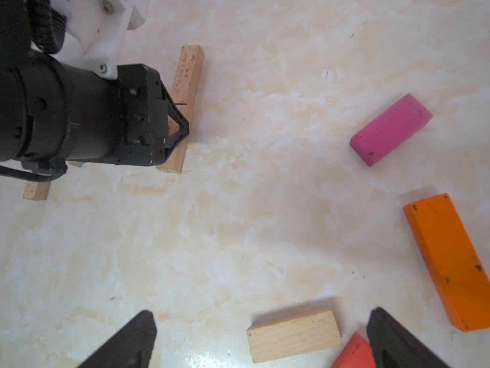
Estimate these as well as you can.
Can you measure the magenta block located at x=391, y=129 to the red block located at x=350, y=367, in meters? about 0.182 meters
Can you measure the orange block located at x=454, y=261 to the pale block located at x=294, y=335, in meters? about 0.132 meters
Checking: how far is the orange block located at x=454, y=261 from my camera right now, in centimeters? about 16.2 centimeters
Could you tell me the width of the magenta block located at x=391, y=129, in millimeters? about 29 millimeters
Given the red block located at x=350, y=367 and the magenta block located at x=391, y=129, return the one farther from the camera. the magenta block
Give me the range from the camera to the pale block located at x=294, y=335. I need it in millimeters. about 181 millimeters
